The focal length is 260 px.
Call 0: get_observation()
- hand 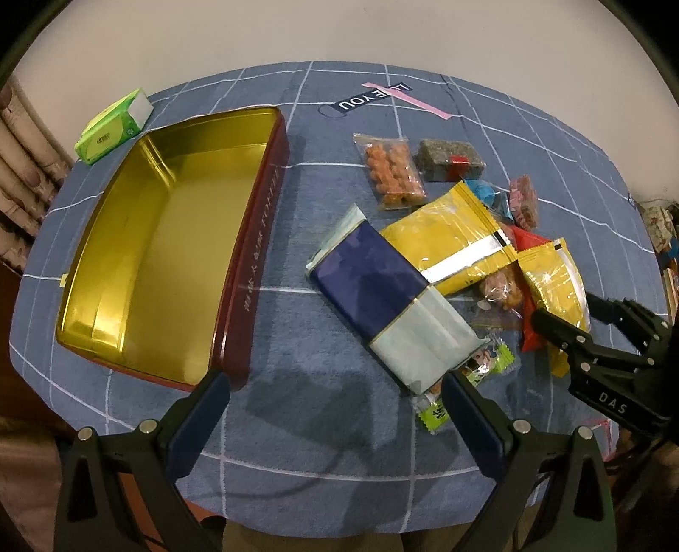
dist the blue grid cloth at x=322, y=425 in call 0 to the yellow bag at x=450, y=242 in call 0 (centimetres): 14.6
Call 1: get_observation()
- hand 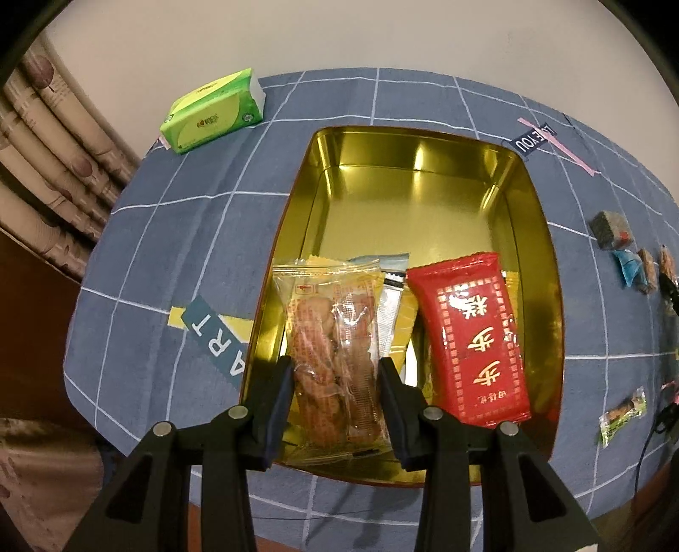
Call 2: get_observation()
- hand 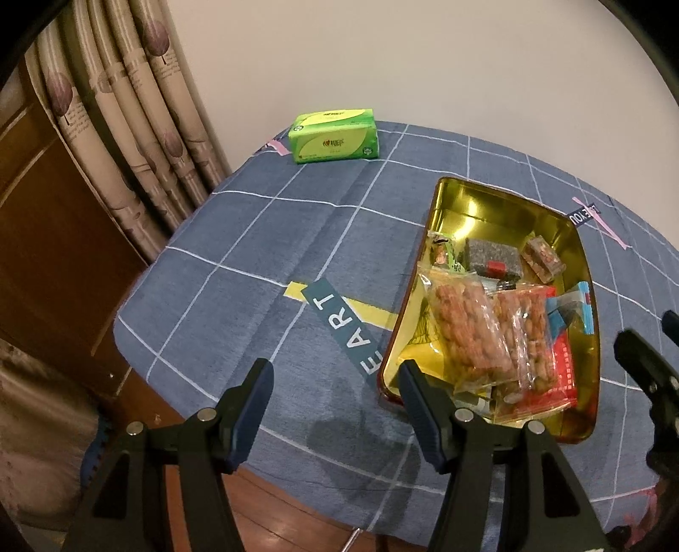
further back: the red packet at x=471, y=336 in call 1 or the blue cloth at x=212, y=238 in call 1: blue cloth
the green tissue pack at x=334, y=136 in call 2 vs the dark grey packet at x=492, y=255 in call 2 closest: dark grey packet
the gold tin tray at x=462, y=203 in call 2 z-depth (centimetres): 26.5
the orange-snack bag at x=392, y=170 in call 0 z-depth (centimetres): 20.3
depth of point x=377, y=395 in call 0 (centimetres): 15.6
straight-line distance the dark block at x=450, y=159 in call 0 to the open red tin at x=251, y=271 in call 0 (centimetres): 19.2
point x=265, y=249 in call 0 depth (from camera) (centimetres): 18.7
